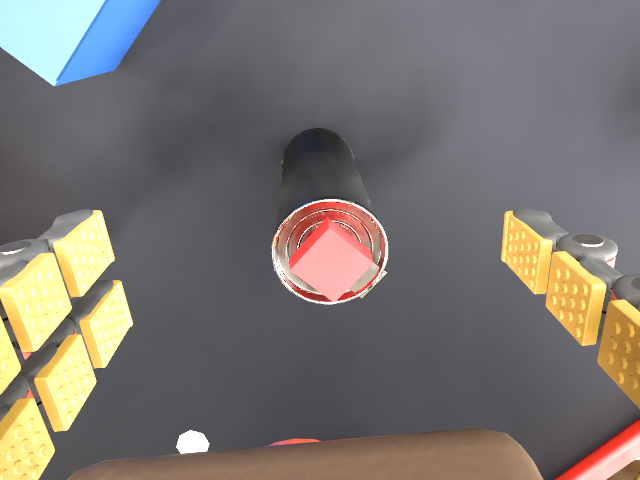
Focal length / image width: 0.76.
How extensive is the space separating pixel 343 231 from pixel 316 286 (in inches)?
0.83

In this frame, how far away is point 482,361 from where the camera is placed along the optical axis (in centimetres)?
34.6

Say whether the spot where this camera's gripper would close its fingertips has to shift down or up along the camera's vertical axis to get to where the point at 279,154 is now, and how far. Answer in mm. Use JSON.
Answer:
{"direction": "up", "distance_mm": 53}

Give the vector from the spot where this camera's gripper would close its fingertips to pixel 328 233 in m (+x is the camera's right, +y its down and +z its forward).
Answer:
(0.006, -0.006, -0.010)

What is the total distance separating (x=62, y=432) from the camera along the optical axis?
0.36 meters

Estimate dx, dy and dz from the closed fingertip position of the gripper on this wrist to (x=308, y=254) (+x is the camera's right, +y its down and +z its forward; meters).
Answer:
(-0.001, 0.001, -0.007)

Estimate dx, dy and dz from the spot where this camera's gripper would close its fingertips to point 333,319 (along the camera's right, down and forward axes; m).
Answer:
(0.012, 0.049, 0.157)

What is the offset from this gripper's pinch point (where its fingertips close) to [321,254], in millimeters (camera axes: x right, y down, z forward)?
(4, 1, -7)

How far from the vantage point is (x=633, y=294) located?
0.365 feet

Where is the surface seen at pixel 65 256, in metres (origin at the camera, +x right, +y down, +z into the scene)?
(-0.072, 0.005, 0.137)

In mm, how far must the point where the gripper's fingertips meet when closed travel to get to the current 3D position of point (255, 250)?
139

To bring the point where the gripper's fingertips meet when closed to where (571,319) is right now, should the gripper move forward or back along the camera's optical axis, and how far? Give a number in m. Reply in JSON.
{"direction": "back", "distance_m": 0.041}

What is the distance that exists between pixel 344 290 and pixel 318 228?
0.02 metres

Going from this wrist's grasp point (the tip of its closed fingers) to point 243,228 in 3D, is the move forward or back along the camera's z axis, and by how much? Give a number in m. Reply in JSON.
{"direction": "forward", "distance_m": 0.128}

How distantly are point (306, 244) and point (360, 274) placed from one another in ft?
0.07

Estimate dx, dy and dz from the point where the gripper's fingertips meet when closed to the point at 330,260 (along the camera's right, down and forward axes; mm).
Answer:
(7, 3, -6)

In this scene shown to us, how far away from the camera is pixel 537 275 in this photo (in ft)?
0.48

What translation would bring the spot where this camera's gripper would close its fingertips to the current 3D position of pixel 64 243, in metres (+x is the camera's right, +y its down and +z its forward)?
(-0.068, -0.003, -0.033)

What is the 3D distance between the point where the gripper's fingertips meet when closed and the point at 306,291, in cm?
2.1

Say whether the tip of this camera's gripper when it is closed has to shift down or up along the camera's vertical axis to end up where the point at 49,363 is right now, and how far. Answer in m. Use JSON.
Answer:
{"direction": "down", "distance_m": 0.029}
